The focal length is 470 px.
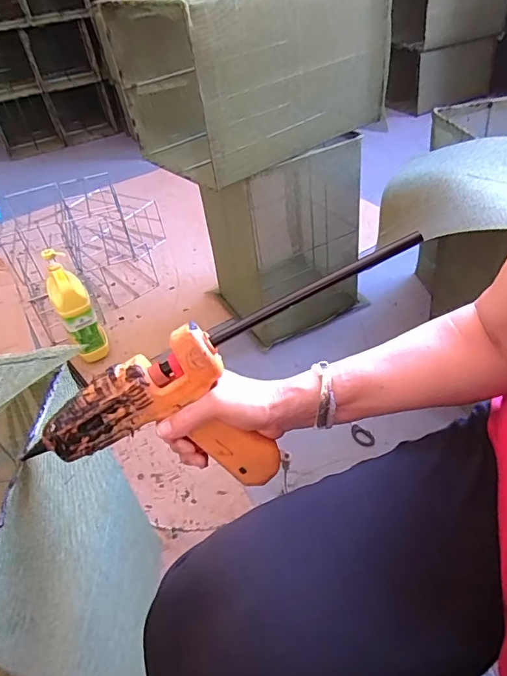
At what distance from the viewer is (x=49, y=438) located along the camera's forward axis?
400 millimetres

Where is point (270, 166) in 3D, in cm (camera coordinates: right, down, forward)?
(3.2, -30.8, 84.2)

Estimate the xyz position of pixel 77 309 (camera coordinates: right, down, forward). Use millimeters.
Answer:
(-376, -62, 1029)

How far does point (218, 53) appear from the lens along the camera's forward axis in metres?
0.67

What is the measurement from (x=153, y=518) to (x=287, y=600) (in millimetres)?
589

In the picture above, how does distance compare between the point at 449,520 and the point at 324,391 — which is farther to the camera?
the point at 324,391

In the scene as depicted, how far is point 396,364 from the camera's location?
42.0 centimetres

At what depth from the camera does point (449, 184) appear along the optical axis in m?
0.71

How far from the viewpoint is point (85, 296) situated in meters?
1.04

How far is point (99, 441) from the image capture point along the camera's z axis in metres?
0.40

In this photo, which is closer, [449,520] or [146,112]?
[449,520]

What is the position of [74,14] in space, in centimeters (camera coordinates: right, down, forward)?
(-82.4, -149.5, 217.6)

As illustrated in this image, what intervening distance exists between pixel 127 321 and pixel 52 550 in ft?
2.72

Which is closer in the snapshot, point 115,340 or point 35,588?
point 35,588

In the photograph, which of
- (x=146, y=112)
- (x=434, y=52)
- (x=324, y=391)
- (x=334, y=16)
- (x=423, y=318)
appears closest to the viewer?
(x=324, y=391)

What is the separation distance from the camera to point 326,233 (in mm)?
1052

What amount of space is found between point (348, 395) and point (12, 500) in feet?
0.96

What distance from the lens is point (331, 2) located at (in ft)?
2.48

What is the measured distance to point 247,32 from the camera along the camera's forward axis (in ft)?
2.25

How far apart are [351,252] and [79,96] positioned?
1870 mm

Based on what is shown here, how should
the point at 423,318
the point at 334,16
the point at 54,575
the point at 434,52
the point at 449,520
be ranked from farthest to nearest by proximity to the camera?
the point at 434,52
the point at 423,318
the point at 334,16
the point at 54,575
the point at 449,520

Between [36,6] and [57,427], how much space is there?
244.5 centimetres

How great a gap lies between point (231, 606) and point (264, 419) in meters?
0.15
